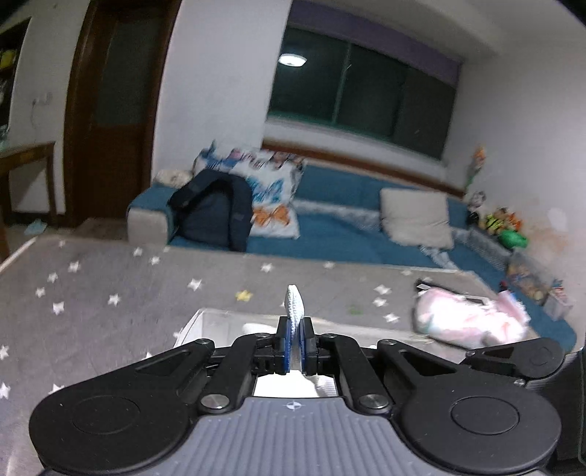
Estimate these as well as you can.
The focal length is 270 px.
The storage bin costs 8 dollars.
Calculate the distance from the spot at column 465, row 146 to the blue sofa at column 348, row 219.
1.72 metres
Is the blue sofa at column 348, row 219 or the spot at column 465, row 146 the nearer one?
the blue sofa at column 348, row 219
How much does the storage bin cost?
The storage bin costs 8 dollars.
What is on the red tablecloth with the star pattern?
The star-patterned cloth is grey-brown, not red.
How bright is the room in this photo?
The room is brightly and fairly evenly lit.
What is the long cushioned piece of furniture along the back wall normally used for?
Sitting or lounging
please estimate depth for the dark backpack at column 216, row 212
1.21 metres
